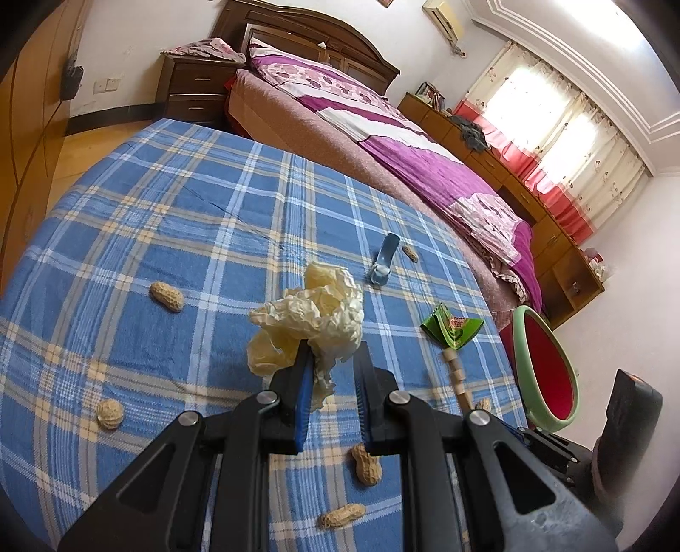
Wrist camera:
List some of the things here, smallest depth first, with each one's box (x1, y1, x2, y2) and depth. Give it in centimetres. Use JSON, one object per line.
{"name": "peanut", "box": [351, 443, 382, 486], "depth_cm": 13.4}
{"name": "peanut", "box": [150, 281, 184, 313], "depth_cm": 14.8}
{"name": "brown wooden stick", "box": [442, 348, 473, 414], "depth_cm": 24.3}
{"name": "green snack wrapper", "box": [421, 303, 484, 350], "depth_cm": 26.8}
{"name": "purple white blanket", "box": [249, 39, 541, 312], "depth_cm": 82.9}
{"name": "dark wood nightstand", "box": [156, 54, 245, 129], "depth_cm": 100.5}
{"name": "wooden cabinet", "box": [399, 93, 604, 329], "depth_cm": 204.4}

